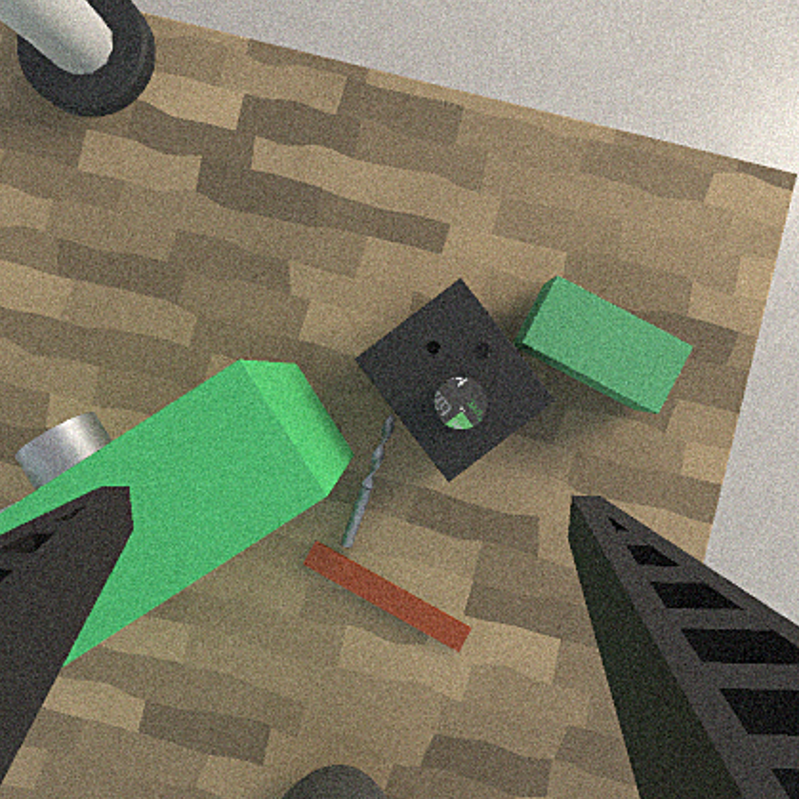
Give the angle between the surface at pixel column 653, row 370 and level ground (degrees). 0
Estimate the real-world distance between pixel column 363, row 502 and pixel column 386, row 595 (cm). 6.6
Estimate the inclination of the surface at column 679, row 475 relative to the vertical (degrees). 90
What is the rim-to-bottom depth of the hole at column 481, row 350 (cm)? 0.4
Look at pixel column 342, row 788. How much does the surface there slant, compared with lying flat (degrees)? 86
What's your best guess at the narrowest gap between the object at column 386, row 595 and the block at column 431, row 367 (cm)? 8.6
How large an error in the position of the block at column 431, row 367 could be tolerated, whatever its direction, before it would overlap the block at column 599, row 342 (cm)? 0.8
